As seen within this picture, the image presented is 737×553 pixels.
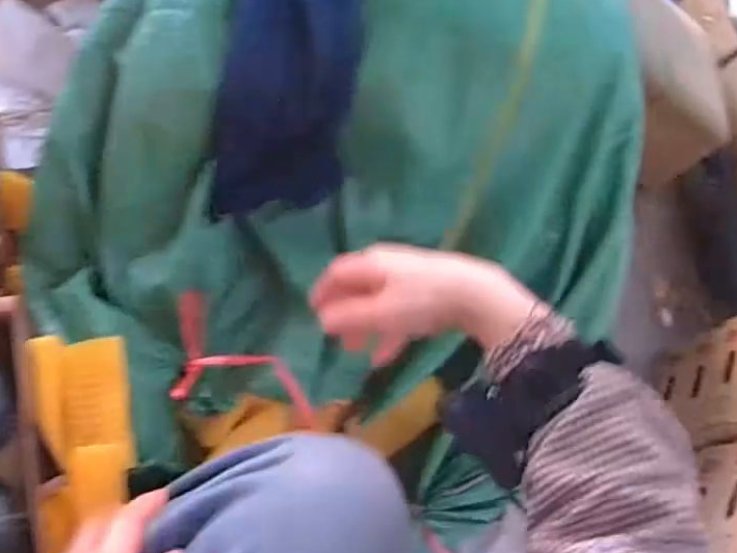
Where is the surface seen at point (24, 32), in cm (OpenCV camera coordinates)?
(-46.5, -35.8, 76.7)

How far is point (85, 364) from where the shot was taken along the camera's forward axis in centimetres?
54.4

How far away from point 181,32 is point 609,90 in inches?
16.67

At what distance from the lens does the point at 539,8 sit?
0.560 metres

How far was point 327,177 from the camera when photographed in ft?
2.136

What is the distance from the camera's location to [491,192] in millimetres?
623

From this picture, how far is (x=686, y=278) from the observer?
1224mm

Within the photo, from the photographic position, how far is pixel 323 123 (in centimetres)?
60.5

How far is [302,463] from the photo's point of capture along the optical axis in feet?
1.290

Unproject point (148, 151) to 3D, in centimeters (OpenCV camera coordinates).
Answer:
(-21.1, -12.4, 58.8)

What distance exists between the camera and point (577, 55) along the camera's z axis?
57.2 cm

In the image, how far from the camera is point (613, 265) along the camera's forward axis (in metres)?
0.646

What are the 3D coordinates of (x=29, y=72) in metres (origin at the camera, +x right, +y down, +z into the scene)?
(-0.461, -0.297, 0.776)
